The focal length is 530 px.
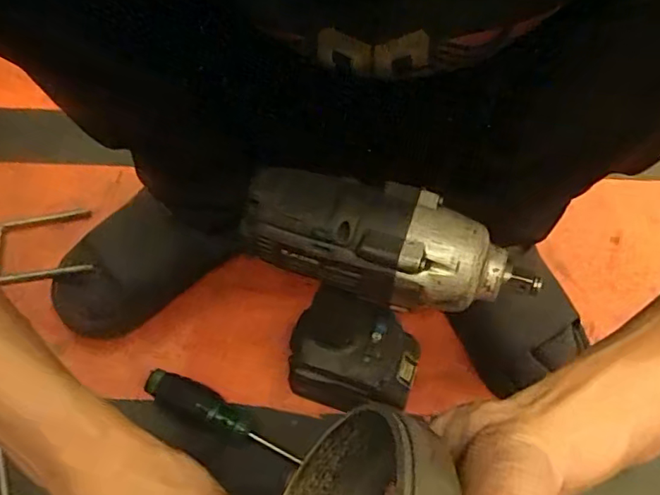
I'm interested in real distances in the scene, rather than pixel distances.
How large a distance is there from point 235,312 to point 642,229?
0.489 metres

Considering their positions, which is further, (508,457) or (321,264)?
(321,264)

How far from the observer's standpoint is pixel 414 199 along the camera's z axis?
324 millimetres

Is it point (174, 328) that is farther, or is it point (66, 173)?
point (66, 173)

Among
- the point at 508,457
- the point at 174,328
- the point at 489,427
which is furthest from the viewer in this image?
the point at 174,328

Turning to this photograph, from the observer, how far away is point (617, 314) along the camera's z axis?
1.883 ft

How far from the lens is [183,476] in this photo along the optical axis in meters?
0.254

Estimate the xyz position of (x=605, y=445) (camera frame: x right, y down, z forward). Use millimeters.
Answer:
(122, 88, 235)

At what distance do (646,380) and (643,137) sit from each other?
0.148 metres

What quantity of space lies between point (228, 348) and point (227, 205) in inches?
6.45

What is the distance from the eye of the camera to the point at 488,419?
253 mm

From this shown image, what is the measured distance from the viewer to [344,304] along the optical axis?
0.471 meters

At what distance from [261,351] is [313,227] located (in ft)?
0.871

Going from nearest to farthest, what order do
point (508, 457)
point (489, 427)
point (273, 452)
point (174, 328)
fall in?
point (508, 457), point (489, 427), point (273, 452), point (174, 328)

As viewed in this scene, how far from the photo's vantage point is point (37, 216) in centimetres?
61.4

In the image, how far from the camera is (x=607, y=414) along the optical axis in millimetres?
243

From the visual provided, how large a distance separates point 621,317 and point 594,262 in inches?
2.85

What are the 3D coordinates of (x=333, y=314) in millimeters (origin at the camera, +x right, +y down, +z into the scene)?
(3, 59, 468)

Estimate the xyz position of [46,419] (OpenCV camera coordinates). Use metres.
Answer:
(-0.136, 0.083, 0.256)

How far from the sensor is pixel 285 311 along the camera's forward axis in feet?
1.836

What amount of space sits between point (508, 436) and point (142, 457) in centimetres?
16.9

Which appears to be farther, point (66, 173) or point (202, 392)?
point (66, 173)

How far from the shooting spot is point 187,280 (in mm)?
572
